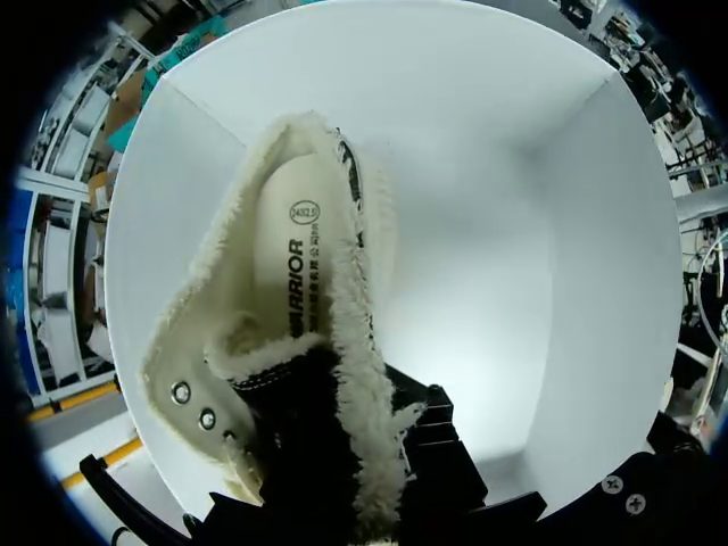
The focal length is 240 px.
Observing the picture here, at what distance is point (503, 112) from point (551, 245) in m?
0.123

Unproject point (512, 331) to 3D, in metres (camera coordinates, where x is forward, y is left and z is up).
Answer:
(0.178, -0.121, -0.044)

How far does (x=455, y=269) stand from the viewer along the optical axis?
7.15 inches

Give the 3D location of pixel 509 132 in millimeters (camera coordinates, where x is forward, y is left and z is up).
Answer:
(153, -119, 127)

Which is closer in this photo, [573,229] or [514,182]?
[573,229]

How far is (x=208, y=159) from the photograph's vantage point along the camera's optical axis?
13.6 centimetres

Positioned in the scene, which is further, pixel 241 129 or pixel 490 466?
pixel 490 466

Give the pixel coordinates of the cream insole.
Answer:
(290, 269)

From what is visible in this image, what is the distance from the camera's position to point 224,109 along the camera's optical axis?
120 mm

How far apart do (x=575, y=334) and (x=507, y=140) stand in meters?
0.185

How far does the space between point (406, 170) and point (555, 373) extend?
0.788 feet

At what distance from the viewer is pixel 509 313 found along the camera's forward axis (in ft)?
0.585

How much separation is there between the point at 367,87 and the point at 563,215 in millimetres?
190

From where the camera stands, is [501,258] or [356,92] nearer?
[356,92]

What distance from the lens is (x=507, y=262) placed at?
0.583 ft

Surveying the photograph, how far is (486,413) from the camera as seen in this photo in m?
0.180

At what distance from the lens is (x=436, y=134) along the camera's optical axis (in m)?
0.177

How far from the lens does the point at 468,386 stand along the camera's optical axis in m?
0.182
